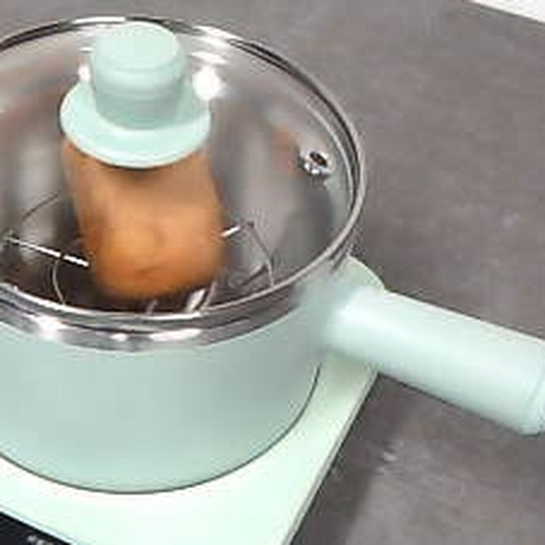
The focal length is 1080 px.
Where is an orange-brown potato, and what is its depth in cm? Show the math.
Pixel: (150, 222)
Opposite edges: (80, 220), (222, 220)
Span in the image = 222 - 80 = 142 px
Real span ≈ 4.9 cm
Depth = focal length × real span / span in the image = 1080 × 4.9 / 142 = 37.3 cm
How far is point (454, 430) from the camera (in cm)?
48.9
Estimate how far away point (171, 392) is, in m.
0.35
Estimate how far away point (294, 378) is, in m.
0.38
